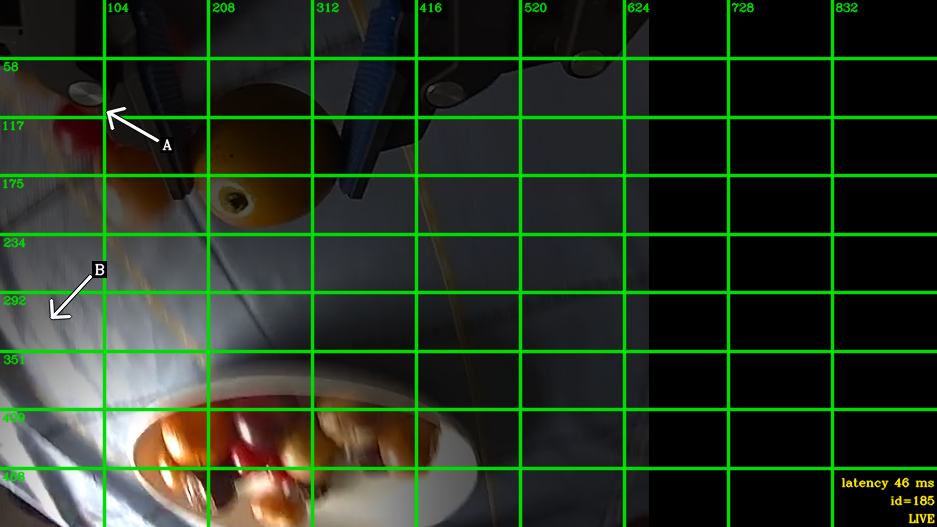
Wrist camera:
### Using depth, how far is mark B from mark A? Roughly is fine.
About 246 mm

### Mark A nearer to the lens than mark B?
Yes

